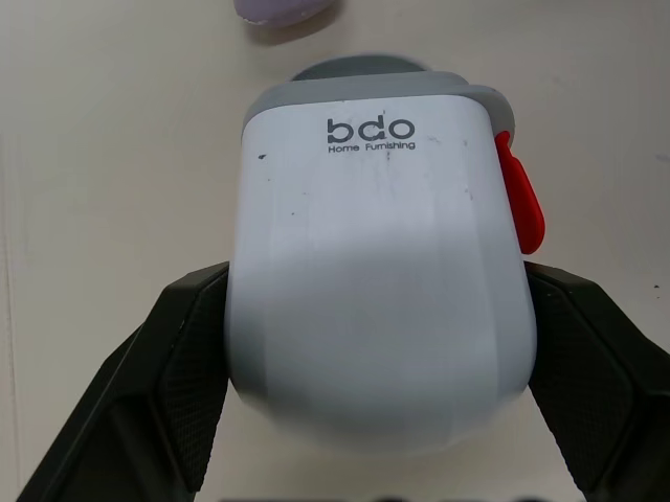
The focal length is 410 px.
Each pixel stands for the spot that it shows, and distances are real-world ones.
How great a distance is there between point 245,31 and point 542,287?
0.20 m

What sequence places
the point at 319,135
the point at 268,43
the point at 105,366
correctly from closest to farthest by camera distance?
1. the point at 105,366
2. the point at 319,135
3. the point at 268,43

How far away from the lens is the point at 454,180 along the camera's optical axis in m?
0.09

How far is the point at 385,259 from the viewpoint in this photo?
0.08 meters

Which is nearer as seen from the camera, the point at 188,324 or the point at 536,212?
the point at 188,324

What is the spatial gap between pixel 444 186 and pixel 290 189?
32mm

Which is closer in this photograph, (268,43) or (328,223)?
(328,223)

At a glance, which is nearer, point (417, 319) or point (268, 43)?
point (417, 319)

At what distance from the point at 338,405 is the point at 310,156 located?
5.2 cm

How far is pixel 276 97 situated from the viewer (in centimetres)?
10.2

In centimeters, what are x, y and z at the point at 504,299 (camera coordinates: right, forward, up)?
(3.1, 7.6, -0.9)

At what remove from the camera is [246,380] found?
0.08m

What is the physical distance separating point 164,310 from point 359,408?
3.8 cm

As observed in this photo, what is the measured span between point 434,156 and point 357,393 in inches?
2.03

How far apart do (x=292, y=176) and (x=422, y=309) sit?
0.130 feet

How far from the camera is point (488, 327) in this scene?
0.07m

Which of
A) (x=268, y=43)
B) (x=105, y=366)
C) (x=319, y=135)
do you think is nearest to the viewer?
(x=105, y=366)

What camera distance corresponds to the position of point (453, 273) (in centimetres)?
7.7

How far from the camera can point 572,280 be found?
0.254 ft

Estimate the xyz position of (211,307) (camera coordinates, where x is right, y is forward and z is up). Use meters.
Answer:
(-0.024, 0.079, -0.011)

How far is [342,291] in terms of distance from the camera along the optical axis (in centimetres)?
7.6

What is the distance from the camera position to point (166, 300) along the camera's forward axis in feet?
0.24

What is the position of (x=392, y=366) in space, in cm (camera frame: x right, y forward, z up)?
(1.0, 7.2, -2.0)
